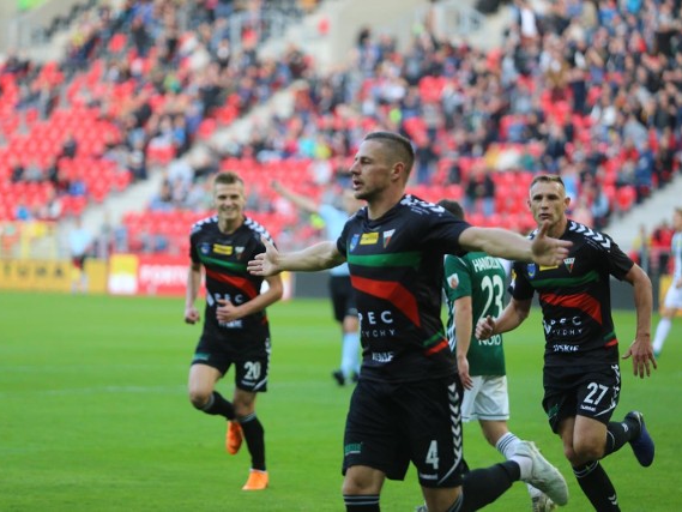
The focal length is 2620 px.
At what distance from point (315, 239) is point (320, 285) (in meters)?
2.25

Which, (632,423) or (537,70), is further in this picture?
(537,70)

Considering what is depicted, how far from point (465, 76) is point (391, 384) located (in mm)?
65599

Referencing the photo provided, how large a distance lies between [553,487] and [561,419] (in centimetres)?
91

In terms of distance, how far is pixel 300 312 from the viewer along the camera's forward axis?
208 ft

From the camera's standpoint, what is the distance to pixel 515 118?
239ft

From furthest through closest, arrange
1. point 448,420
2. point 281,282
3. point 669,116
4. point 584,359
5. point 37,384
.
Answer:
1. point 669,116
2. point 37,384
3. point 281,282
4. point 584,359
5. point 448,420

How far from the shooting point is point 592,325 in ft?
53.9

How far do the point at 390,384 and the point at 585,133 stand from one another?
2205 inches

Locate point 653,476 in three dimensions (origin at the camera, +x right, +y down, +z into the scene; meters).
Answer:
(2.44, 1.72, 20.46)

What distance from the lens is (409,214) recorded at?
523 inches

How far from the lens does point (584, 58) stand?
71972 mm

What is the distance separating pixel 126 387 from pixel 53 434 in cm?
763

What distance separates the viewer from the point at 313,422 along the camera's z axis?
26.4 m

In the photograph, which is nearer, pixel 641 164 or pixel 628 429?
pixel 628 429

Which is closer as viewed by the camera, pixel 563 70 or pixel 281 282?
pixel 281 282

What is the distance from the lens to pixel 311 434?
2491 centimetres

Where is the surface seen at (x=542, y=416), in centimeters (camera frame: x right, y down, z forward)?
(207, 165, 2701)

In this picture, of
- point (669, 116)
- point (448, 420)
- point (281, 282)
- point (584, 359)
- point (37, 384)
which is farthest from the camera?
point (669, 116)

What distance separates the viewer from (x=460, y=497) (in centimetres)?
1359

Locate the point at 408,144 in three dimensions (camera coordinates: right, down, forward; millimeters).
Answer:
(347, -577, 13585)

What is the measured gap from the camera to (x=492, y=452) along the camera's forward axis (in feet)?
75.0

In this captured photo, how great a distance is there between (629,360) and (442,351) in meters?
26.1
